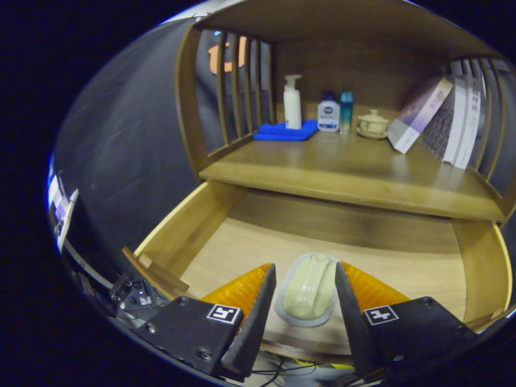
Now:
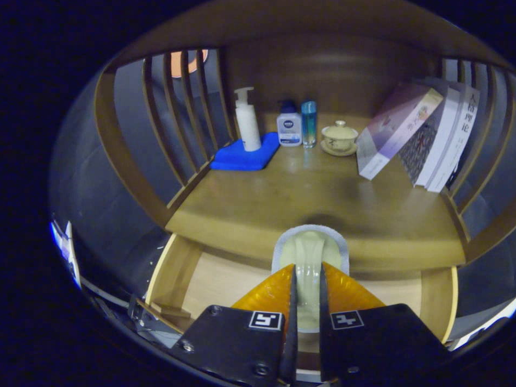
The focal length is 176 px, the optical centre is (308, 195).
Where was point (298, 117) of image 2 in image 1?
[337, 105]
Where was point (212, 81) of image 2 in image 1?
[264, 73]
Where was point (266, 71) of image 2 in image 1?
[311, 67]
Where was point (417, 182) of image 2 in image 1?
[445, 158]
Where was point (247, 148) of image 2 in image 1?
[289, 126]
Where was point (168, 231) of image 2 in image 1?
[201, 178]
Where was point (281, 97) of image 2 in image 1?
[323, 88]
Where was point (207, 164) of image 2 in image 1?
[250, 135]
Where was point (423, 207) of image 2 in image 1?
[453, 178]
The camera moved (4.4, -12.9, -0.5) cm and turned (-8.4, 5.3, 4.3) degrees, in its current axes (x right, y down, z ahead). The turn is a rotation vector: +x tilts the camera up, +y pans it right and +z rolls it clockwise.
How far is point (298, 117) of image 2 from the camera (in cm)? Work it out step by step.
Match in image 1: (337, 105)
Lens distortion: too large to triangulate
Depth by eye ≈ 36.6 cm
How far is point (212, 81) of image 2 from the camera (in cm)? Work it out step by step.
Match in image 1: (264, 73)
Lens distortion: too large to triangulate
Depth by eye ≈ 28.8 cm
